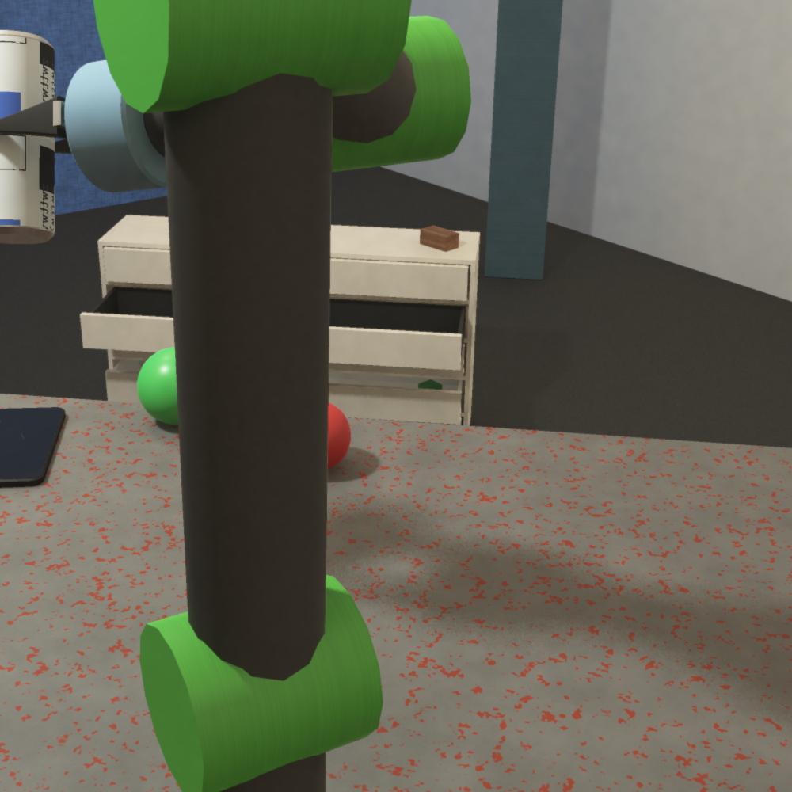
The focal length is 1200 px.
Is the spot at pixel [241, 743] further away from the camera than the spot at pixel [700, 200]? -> No.
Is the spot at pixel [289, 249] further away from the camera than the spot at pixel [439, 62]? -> No.
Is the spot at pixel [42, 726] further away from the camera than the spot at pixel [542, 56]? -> No.
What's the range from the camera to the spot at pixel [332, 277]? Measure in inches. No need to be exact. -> ~98 inches.
